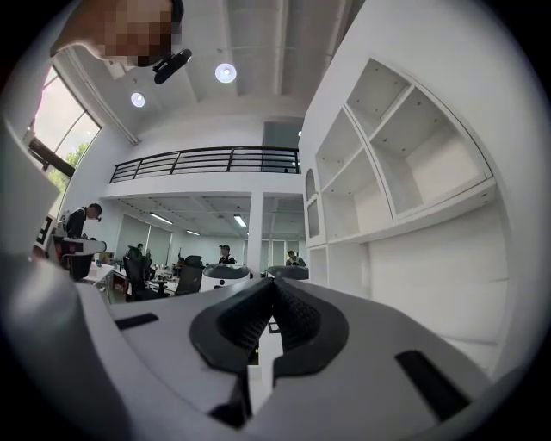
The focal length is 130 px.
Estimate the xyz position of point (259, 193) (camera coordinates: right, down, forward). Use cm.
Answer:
(-28.0, -40.5, 231.9)

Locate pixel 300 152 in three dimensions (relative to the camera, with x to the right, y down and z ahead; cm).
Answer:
(53.8, -135.0, 260.1)

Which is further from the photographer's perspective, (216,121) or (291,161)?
(216,121)

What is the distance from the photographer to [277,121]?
3308 mm

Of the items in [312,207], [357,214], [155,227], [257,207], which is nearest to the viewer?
[357,214]

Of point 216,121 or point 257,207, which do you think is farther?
point 216,121

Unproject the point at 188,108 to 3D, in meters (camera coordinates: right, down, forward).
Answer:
(-2.917, -3.623, 3.157)

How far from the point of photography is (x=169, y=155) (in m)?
2.677

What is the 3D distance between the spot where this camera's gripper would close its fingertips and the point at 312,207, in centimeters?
84.0

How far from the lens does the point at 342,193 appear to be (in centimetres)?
76.8

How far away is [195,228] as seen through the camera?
17.053 ft

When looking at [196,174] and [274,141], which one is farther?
[274,141]

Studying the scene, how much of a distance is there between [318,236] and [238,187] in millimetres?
1965

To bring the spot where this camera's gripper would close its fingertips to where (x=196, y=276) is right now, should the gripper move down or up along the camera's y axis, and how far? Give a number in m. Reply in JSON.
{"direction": "down", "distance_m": 0.816}

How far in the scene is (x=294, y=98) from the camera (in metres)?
3.387

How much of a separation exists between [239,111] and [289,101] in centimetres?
162.6

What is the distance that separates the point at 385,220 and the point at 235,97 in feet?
16.706

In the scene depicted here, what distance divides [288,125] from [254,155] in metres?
1.732

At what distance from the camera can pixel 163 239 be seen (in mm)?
5335

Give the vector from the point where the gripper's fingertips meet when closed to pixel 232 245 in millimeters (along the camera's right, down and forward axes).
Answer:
(-1907, 1284, 5551)

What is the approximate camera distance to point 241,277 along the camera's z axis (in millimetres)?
1263

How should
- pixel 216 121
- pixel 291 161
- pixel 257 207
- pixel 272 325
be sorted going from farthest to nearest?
pixel 216 121
pixel 291 161
pixel 257 207
pixel 272 325

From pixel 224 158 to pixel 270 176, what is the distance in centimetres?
127.8

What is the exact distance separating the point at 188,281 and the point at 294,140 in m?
4.741

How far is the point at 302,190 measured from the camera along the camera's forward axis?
235.5cm

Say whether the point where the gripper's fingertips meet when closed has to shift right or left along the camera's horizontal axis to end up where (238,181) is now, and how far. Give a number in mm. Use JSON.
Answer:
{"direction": "left", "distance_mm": 695}

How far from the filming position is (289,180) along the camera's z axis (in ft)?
7.869
